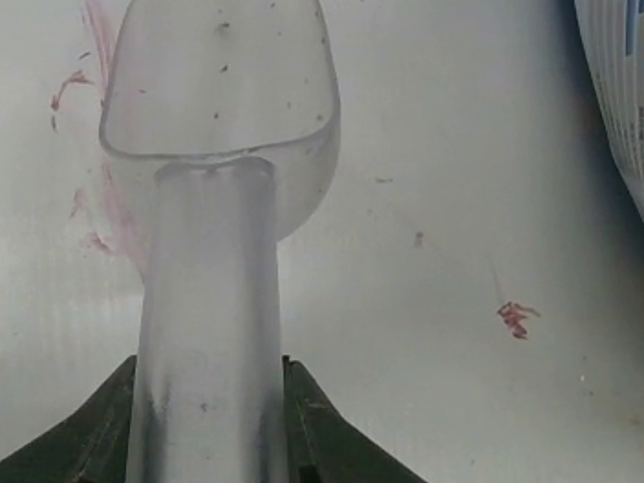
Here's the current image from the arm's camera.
Estimate, in the real 3D scene, the distance from the surface at (141, 255) to the surface at (77, 61). Use centimeters. Just the number. Answer: 6.4
How far back from the lens is the surface at (77, 61) (centimeters)? Just the number. Answer: 22.1
Quick one: depth of the surface at (17, 246) (centimeters)? Just the number. Answer: 20.6
Please report the distance between the lens and the surface at (566, 375). Use centimeters. Just the number. Answer: 28.0
I'm trying to figure out if the surface at (172, 86) or the surface at (483, 246) is closer to the camera. Which? Answer: surface at (172, 86)
Please tell me the depth of the surface at (493, 472) as seen from the camera. Use centimeters. Just the number. Answer: 26.2
What's the depth of the surface at (141, 255) in this frame (centimeters)? Just the number. Answer: 22.1
Taking depth into account, what's the distance between the surface at (566, 375) and the surface at (172, 86) (centimeters)? Just the number. Answer: 19.2
